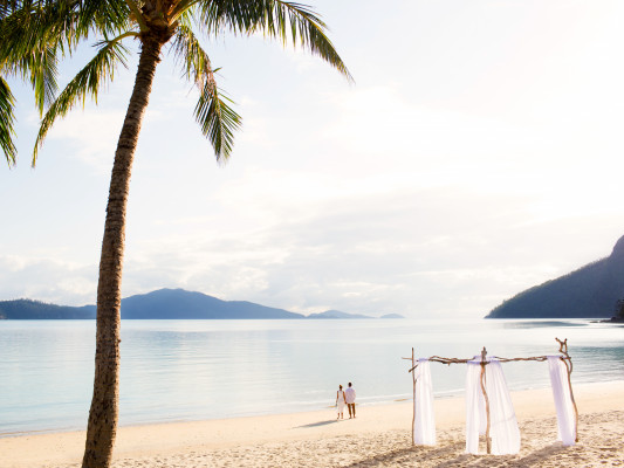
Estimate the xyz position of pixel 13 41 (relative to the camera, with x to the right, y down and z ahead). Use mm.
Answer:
(-4631, -2987, 8281)

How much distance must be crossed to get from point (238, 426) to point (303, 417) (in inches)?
119

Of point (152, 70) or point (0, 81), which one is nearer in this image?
point (152, 70)

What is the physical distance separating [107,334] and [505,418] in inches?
329

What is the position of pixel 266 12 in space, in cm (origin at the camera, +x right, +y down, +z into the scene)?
(-72, -347, 835)

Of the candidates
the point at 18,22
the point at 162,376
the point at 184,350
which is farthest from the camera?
the point at 184,350

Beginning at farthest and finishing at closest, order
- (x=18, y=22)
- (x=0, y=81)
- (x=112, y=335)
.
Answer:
(x=0, y=81) → (x=18, y=22) → (x=112, y=335)

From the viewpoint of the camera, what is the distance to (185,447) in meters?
15.0

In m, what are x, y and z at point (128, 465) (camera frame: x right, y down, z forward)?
(-4.12, 5.18, 11.96)

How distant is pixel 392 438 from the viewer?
47.1 feet

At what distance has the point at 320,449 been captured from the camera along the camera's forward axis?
1303 cm

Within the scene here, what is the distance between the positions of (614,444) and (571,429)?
3.08 feet

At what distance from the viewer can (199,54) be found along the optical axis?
9.82 metres

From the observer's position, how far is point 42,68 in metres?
9.90

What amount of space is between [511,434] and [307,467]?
4.29m

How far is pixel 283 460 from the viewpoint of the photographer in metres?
11.9

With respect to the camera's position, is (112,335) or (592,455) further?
(592,455)

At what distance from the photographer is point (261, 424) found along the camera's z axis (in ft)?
64.3

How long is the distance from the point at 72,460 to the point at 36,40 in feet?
34.1

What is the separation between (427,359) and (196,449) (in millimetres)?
6892

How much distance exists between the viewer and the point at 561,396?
11.7 meters

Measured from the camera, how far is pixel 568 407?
38.7 feet

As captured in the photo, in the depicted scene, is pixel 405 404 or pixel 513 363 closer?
pixel 405 404
